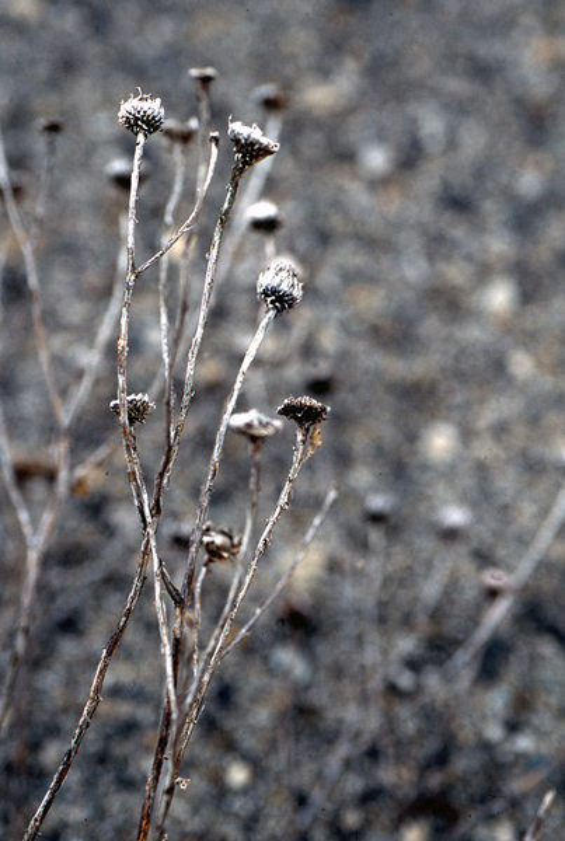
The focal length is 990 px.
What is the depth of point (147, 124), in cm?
24.8
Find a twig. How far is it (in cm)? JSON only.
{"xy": [288, 572], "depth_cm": 28.6}
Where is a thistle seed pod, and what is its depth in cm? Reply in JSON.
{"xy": [279, 286], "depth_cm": 25.3}
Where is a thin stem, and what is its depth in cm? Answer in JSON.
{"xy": [201, 320], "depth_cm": 23.6}
